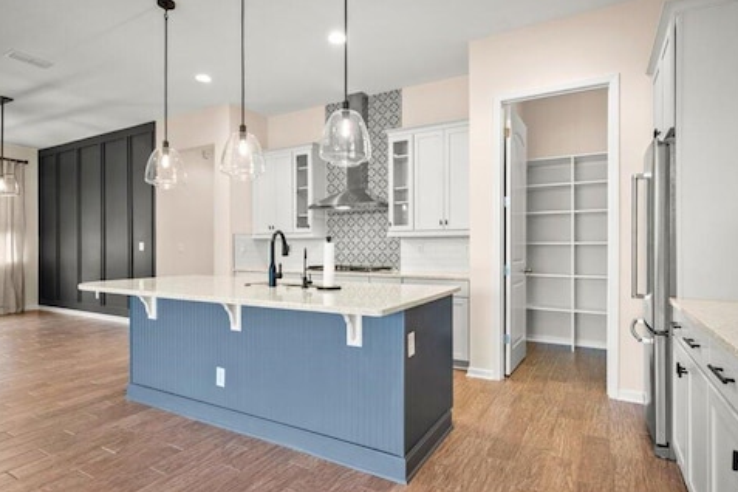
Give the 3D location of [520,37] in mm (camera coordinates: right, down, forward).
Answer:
(1297, -1778, 3826)

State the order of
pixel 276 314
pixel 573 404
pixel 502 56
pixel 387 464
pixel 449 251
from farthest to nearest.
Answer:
pixel 449 251, pixel 502 56, pixel 573 404, pixel 276 314, pixel 387 464

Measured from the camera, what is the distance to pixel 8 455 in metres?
2.49

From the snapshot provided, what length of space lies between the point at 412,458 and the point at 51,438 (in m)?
2.27

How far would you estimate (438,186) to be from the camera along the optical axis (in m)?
4.56

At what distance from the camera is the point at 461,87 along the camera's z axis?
4.94 m

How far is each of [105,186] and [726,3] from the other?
26.1 ft

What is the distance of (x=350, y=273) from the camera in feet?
15.7

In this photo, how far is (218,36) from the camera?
398 centimetres

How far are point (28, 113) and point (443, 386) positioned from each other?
22.2 ft

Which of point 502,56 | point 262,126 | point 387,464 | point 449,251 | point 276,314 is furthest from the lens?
point 262,126

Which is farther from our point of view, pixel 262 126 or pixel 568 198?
pixel 262 126

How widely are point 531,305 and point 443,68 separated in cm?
288

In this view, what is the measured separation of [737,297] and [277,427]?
2.58 metres

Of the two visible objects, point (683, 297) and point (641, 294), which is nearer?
point (683, 297)

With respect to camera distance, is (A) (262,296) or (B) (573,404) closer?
(A) (262,296)

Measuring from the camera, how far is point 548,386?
12.2 ft

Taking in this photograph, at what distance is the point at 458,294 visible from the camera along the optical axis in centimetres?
420

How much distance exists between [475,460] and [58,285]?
8.42 m

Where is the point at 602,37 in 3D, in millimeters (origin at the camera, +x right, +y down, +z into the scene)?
(1836, -1632, 3523)

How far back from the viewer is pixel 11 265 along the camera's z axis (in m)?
7.78

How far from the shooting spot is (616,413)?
311 cm

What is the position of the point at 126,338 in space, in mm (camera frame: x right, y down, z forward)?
(-3236, 1231, 5784)
